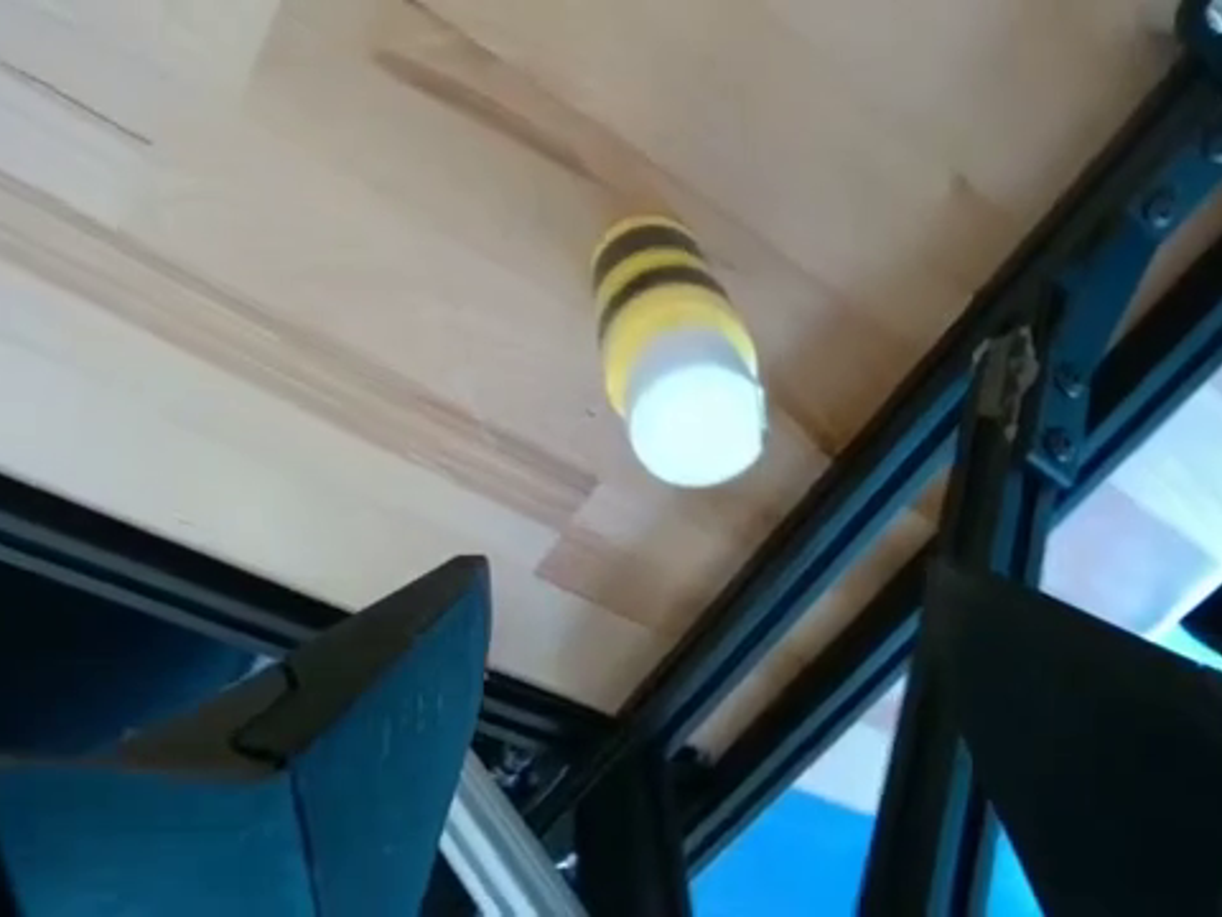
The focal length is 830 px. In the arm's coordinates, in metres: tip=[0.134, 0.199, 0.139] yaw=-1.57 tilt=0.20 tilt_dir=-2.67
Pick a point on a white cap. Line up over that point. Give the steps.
White cap: pixel (693, 396)
Going straight down, the gripper lands at: (673, 409)
Offset right in the image ≈ 0.004 m
Offset up in the image ≈ 0.002 m
Image right, in the arm's axes = (cos(yaw), sin(yaw)) = (cos(-1.57), sin(-1.57)) = (0.001, -1.000)
Image up, in the arm's axes = (-sin(yaw), cos(yaw)) = (1.000, 0.001)
Move = offset right × image right + offset up × image up = 0.004 × (0.001, -1.000) + 0.002 × (1.000, 0.001) = (0.002, -0.004) m
Goal = tip + move = (0.134, 0.199) + (0.002, -0.004) = (0.136, 0.195) m
Distance to move = √(0.002² + (-0.004)²) = 0.004 m
Lined up before the move (within 0.02 m)? 0.004 < 0.02, so yes
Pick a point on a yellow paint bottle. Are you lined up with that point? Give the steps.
Yellow paint bottle: pixel (678, 345)
Going straight down, the gripper lands at: (673, 409)
Offset right in the image ≈ 0.002 m
Offset up in the image ≈ 0.008 m
Image right, in the arm's axes = (cos(yaw), sin(yaw)) = (cos(-1.57), sin(-1.57)) = (0.001, -1.000)
Image up, in the arm's axes = (-sin(yaw), cos(yaw)) = (1.000, 0.001)
Move = offset right × image right + offset up × image up = 0.002 × (0.001, -1.000) + 0.008 × (1.000, 0.001) = (0.008, -0.002) m
Goal = tip + move = (0.134, 0.199) + (0.008, -0.002) = (0.142, 0.197) m
Distance to move = √(0.008² + (-0.002)²) = 0.008 m
Lined up (within 0.02 m)? 0.008 < 0.02, so yes
